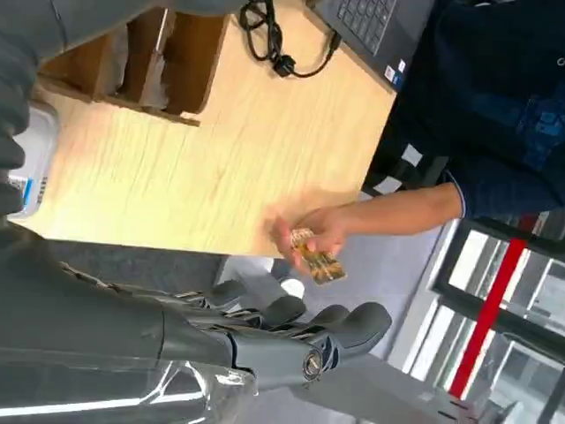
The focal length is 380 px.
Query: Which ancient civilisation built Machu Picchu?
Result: The Inca
Query: am i right that the spot at pixel (431, 36) is further from camera than the point seen at (36, 159)
True or false?
Result: true
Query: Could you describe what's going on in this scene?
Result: A person in dark clothing is holding a small patterned item out near the edge of a light wooden table, close to a grey robotic hand. Part of a laptop, a black cable and a brown divided box are on the table. A window-like frame with a red stripe is visible in the background.
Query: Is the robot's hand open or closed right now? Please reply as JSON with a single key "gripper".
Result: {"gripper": "open"}
Query: Depth of the spot at pixel (420, 65) from the viewer? Use a full sentence.
Result: Looking through the camera, the spot at pixel (420, 65) is about 671 mm away.
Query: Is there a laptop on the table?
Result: Yes, at the table's edge.
